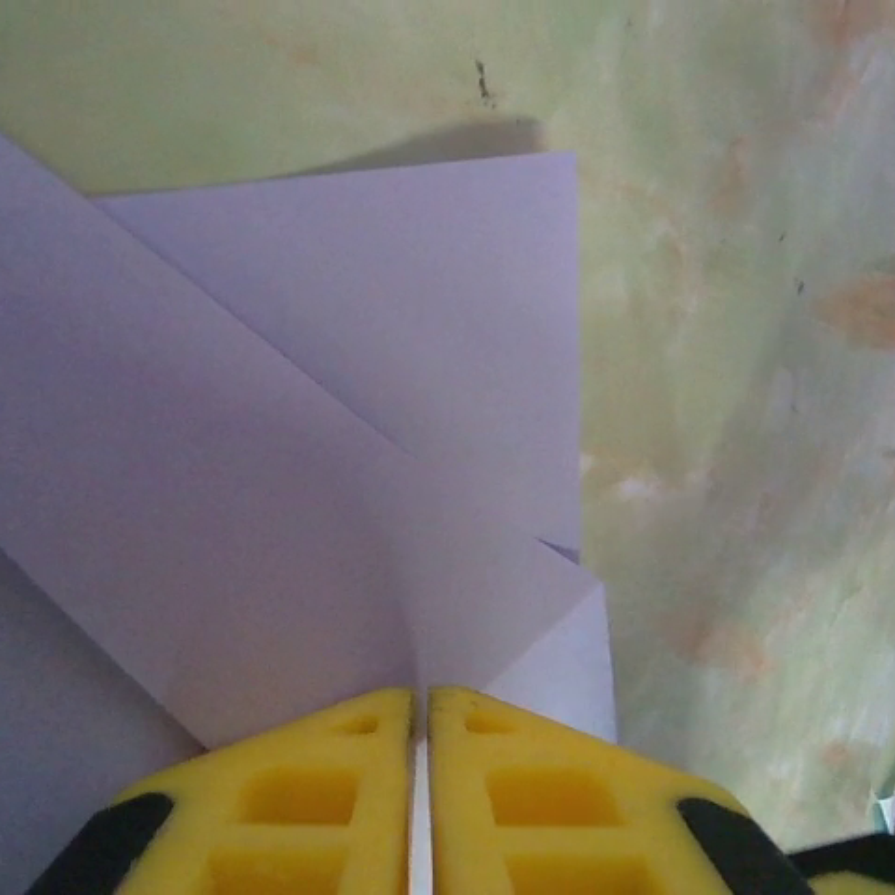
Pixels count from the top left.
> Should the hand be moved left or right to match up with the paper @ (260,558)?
That's left.
